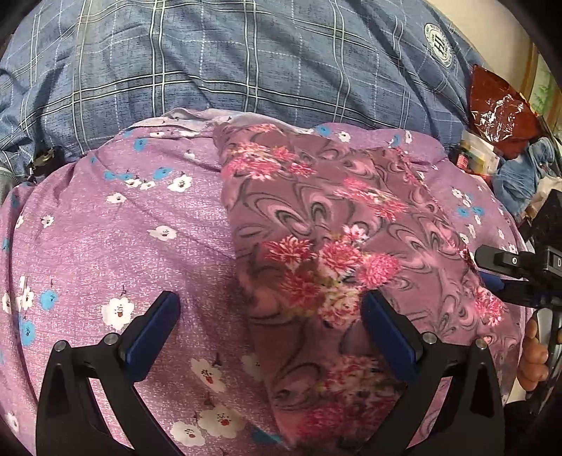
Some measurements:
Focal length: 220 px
Measured from the camera, the farther of the surface at <134, 266> and the surface at <248, 353> is the surface at <134, 266>.
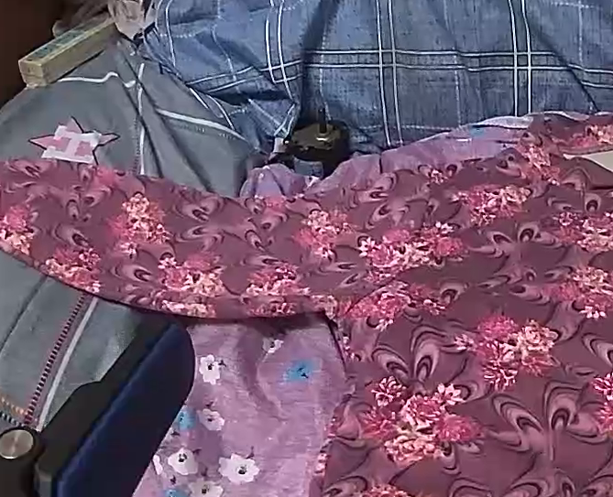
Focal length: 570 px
Measured from the camera, the farther of the surface at <184, 436> and the surface at <278, 34> is the surface at <278, 34>.
